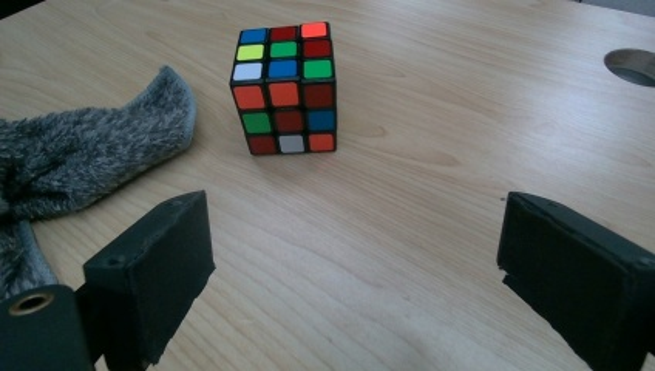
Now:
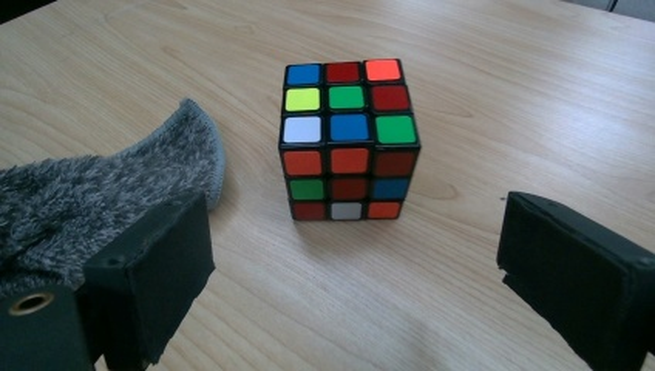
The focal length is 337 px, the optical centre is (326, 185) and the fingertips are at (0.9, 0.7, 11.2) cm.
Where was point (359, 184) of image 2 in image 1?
[296, 116]
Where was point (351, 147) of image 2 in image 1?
[283, 82]
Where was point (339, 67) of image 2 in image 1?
[281, 30]
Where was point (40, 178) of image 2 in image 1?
[46, 127]
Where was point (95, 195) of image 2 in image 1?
[91, 132]
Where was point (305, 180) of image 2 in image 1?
[254, 113]
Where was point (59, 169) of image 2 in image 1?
[61, 118]
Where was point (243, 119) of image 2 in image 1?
[214, 85]
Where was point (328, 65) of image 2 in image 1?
[273, 29]
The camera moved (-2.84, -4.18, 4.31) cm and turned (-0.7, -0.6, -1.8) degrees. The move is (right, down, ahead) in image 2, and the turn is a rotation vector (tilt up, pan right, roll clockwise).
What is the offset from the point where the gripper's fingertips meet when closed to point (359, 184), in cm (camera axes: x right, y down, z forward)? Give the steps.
In image 1: (296, 116)
Lens distortion: small
Corrected for the turn = (296, 116) rotated by (0.7, 0.6, 1.8) degrees = (302, 111)
Disparity in y = 111 - 184 = -73 px
Pixels from centre = 111 - 185 = -74 px
Depth = (focal length * move down - pixels from centre * move ahead) / disparity = (337 * (-4.18) - (-74) * 4.31) / (-73) = (-1408.66 - (-318.94)) / (-73) = -1089.72 / (-73) = 14.9 cm
Right of the camera = (x - centre x) * depth / focal length = (359 - 326) * 14.9 / 337 = 1.5 cm
Down from the camera = (y - centre y) * depth / focal length = (184 - 185) * 14.9 / 337 = 0.0 cm
Offset = (right, down, depth) - fingertips = (1.5, 0.0, 14.9) - (0.9, 0.7, 11.2) = (0.6, -0.7, 3.7) cm
Is that point where the fingertips would close? no
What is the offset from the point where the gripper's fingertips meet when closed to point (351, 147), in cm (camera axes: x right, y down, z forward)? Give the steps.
In image 1: (283, 82)
Lens distortion: small
Corrected for the turn = (283, 82) rotated by (0.7, 0.6, 1.8) degrees = (290, 76)
Disparity in y = 76 - 147 = -71 px
Pixels from centre = 76 - 185 = -109 px
Depth = (focal length * move down - pixels from centre * move ahead) / disparity = (337 * (-4.18) - (-109) * 4.31) / (-71) = (-1408.66 - (-469.79)) / (-71) = -938.87 / (-71) = 13.2 cm
Right of the camera = (x - centre x) * depth / focal length = (351 - 326) * 13.2 / 337 = 1.0 cm
Down from the camera = (y - centre y) * depth / focal length = (147 - 185) * 13.2 / 337 = -1.5 cm
Offset = (right, down, depth) - fingertips = (1.0, -1.5, 13.2) - (0.9, 0.7, 11.2) = (0.1, -2.2, 2.0) cm
Is that point where the fingertips would close? no
